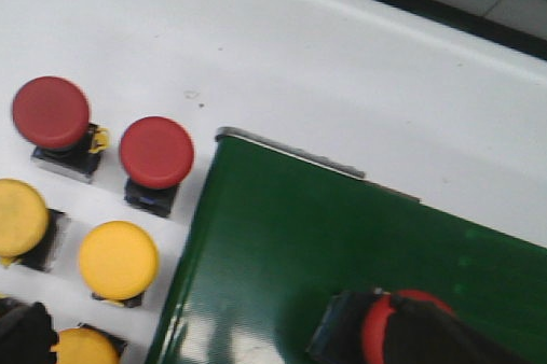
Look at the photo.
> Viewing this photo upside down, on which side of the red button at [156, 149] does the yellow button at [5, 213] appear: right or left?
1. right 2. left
1.
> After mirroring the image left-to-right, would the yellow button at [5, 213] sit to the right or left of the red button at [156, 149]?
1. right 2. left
1.
